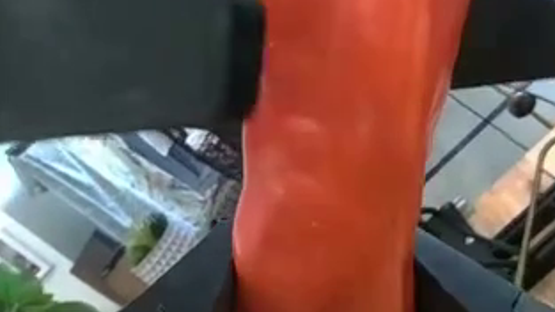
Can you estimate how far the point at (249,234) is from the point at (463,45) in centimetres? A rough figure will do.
approx. 5cm

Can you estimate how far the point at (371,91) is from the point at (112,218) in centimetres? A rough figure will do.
approx. 495cm

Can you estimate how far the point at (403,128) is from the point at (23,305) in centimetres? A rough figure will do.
approx. 44cm

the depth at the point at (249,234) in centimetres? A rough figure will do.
approx. 8cm

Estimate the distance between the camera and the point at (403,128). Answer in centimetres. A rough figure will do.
approx. 8cm

